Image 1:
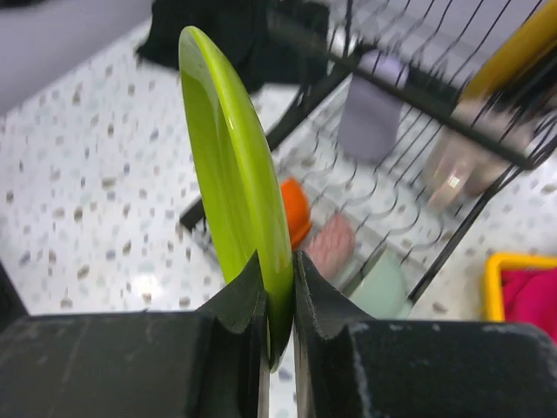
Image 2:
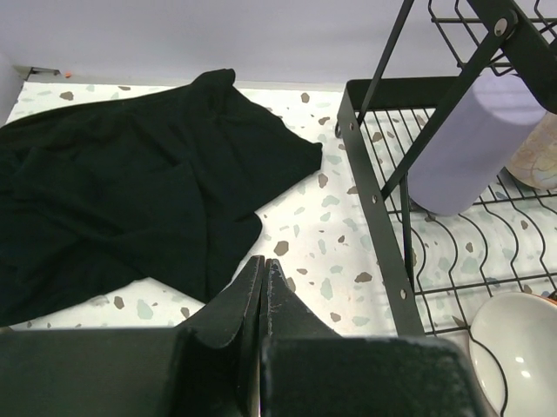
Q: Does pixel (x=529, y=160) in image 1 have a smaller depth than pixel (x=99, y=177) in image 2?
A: yes
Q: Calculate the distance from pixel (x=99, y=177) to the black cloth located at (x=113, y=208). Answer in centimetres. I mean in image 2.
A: 5.3
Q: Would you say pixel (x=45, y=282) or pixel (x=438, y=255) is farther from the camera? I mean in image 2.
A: pixel (x=438, y=255)
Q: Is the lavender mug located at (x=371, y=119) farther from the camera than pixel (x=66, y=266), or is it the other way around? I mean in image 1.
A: pixel (x=66, y=266)
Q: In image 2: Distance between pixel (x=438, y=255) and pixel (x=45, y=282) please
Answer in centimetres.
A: 39.6
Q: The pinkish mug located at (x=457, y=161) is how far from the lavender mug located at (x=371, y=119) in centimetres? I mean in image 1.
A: 11.4
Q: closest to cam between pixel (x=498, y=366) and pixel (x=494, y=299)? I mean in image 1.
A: pixel (x=498, y=366)
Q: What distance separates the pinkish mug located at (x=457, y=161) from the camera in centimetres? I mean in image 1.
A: 39.3
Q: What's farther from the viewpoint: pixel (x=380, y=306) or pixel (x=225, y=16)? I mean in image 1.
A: pixel (x=225, y=16)
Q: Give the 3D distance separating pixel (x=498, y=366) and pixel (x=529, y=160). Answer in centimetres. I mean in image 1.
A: 32.6
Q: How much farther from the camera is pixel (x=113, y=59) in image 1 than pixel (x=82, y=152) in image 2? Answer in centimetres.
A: 31.6
